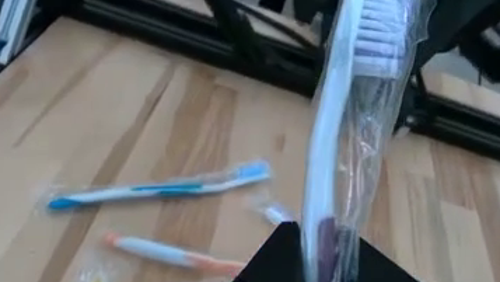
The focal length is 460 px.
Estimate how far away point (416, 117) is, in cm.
53.6
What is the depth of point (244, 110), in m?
0.487
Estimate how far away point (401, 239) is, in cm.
42.3
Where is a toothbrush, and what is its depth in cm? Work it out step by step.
Position in the image: (247, 174)
Opposite edges: (51, 209), (269, 171)
Apparent span = √((269 - 51)² + (209 - 171)²) = 221 px
Physical span ≈ 18.4 cm
Depth = focal length × physical span / apparent span = 460 × 18.4 / 221 = 38.3 cm
